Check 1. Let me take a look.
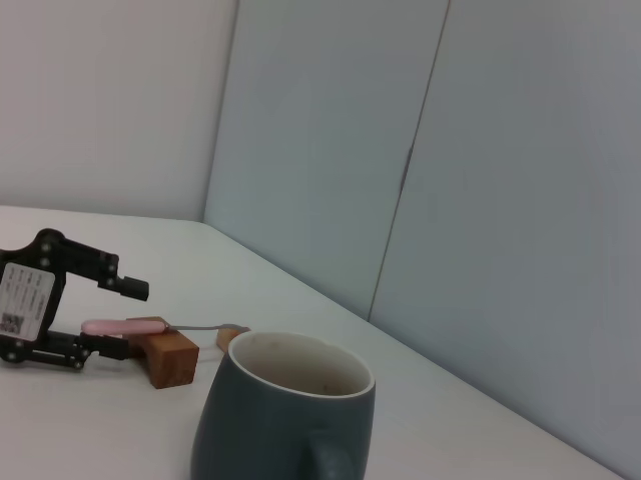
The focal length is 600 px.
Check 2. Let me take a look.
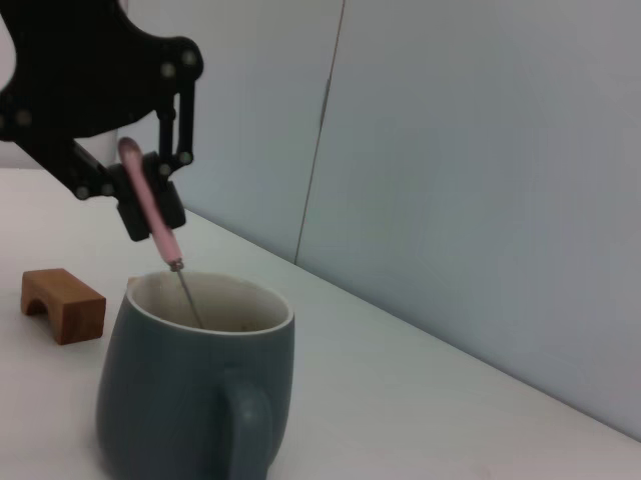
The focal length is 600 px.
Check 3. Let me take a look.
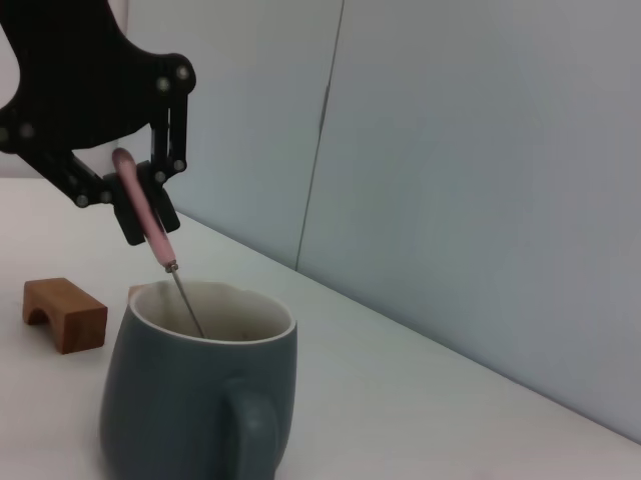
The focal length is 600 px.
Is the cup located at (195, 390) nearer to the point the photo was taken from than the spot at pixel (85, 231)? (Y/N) Y
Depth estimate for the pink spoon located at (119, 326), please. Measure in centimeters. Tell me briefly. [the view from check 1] Looks like 42.8 cm.
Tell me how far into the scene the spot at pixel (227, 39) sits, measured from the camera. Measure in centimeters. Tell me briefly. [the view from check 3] I'd estimate 73.0 cm.
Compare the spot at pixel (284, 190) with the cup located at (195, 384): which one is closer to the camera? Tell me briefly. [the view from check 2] The cup located at (195, 384) is closest.
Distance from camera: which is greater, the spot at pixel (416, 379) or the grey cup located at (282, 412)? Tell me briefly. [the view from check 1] It would be the spot at pixel (416, 379).
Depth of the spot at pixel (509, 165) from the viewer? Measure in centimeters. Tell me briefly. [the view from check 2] The depth is 49.7 cm.
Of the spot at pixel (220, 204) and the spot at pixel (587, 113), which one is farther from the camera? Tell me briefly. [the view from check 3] The spot at pixel (220, 204) sits farther back.
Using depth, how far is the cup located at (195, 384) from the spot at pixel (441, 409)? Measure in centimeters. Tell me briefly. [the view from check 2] Just about 21.9 cm.
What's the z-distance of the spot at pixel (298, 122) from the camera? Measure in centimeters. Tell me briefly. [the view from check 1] Somewhere near 80.9 cm.
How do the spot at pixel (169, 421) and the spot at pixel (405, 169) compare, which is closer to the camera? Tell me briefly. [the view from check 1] The spot at pixel (169, 421), it seems.
